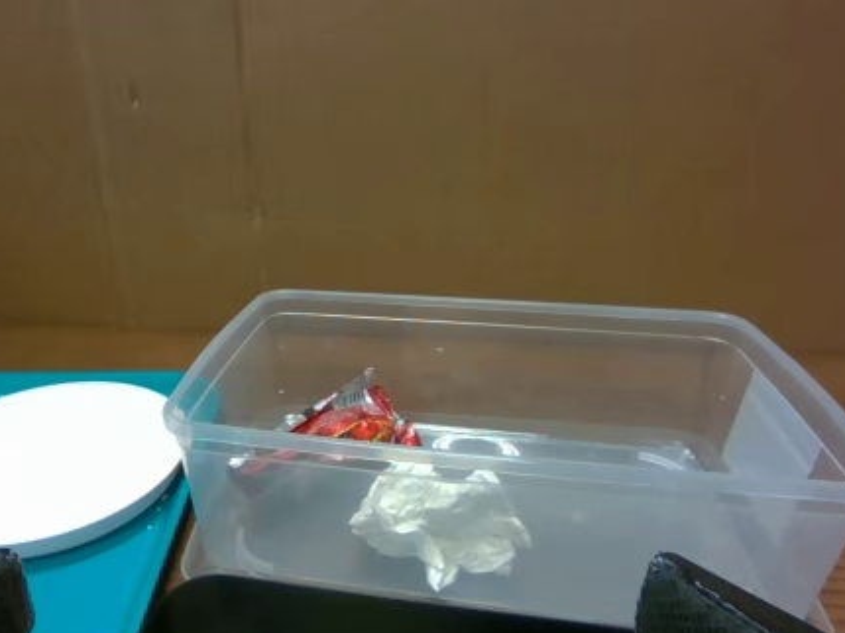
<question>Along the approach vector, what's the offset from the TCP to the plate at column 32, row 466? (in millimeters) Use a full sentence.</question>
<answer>To be level with the plate at column 32, row 466, the gripper must still advance 286 mm.</answer>
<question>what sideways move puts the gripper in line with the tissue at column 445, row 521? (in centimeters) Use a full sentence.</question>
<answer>To line the gripper up with the tissue at column 445, row 521, it needs to move 5.2 cm right.</answer>
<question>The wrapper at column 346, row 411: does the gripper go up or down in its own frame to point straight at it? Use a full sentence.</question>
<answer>For pointing at the wrapper at column 346, row 411, the required vertical shift in the gripper frame is down.</answer>
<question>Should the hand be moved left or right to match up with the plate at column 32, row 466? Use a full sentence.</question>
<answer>From the hand's current position, the plate at column 32, row 466 is to the left.</answer>
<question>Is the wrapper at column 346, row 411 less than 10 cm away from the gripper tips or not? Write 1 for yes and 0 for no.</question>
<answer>0</answer>
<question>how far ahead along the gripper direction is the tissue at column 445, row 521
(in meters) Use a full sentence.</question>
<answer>Counting only the direction the gripper points, the tissue at column 445, row 521 is ahead of the jaw tips by 0.165 m.</answer>
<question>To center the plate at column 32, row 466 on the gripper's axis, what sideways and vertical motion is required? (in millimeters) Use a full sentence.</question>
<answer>To center the plate at column 32, row 466 on the tool axis, the gripper moves 204 mm left and 179 mm down.</answer>
